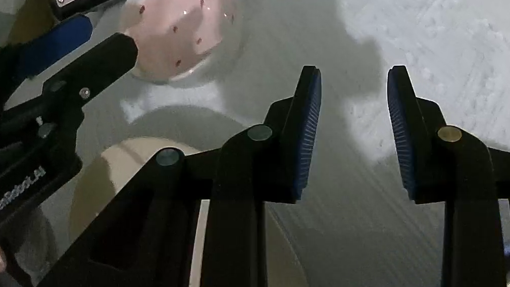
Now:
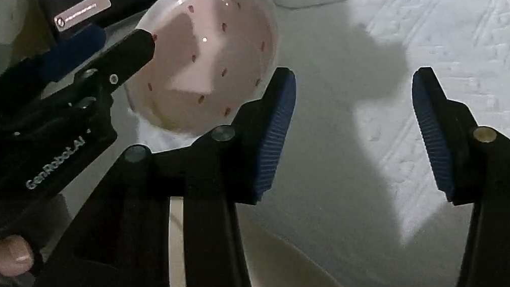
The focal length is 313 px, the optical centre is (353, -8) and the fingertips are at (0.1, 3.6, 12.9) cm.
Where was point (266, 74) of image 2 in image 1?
[233, 44]
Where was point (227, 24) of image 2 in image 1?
[205, 0]
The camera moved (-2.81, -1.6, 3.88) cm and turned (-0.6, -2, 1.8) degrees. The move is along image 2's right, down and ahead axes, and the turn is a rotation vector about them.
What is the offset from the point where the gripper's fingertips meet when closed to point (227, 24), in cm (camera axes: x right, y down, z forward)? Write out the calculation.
Same point in image 1: (205, 0)
Lens distortion: significant, but it mostly cancels in the depth
With the camera's turn undone = (205, 0) rotated by (0.6, 2, -1.8) degrees = (218, 1)
Shift in y = 1 − 24 = -23 px
Pixels from centre = 1 − (-8) = 9 px
Depth = (focal length × move down − pixels from centre × move ahead) / shift = (313 × (-1.6) − 9 × 3.88) / (-23) = (-500.8 − 34.92) / (-23) = -535.72 / (-23) = 23.3 cm
Right of the camera ≈ -10.0 cm
Down from the camera ≈ 2.6 cm
From the fingertips = (right, down, depth) − fingertips = (-10.0, 2.6, 23.3) − (0.1, 3.6, 12.9) = (-10.1, -1.0, 10.4) cm
Is that point where the fingertips would close? no
